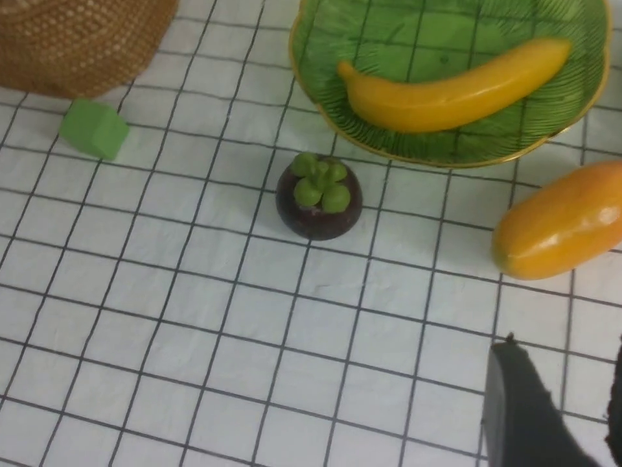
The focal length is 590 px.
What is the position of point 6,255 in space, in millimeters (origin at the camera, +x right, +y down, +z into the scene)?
(-245, 18, 489)

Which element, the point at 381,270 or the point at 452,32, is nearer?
the point at 381,270

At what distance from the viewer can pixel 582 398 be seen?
37.9 cm

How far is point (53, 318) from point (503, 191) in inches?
14.06

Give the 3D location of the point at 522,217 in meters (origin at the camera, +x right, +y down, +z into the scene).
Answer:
(0.138, -0.010, 0.377)

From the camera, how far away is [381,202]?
17.97 inches

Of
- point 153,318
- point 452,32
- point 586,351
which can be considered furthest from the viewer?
point 452,32

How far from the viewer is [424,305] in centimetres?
42.0

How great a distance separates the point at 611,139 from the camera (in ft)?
1.47

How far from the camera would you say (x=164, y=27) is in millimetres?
548

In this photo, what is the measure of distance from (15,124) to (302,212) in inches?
11.68

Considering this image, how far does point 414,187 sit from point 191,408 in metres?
0.23

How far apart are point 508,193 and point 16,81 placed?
16.95 inches

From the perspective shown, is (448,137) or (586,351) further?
(448,137)

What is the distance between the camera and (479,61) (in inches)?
19.49

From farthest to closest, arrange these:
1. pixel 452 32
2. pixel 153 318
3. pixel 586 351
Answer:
pixel 452 32
pixel 153 318
pixel 586 351

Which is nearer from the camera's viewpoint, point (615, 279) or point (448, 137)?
point (615, 279)

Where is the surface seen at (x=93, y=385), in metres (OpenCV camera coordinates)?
(-0.157, 0.110, 0.434)

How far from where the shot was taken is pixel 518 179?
0.45m

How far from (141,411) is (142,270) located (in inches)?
4.18

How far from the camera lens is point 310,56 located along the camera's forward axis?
19.42 inches

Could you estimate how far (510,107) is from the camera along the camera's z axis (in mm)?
471

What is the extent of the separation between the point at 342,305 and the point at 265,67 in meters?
0.23
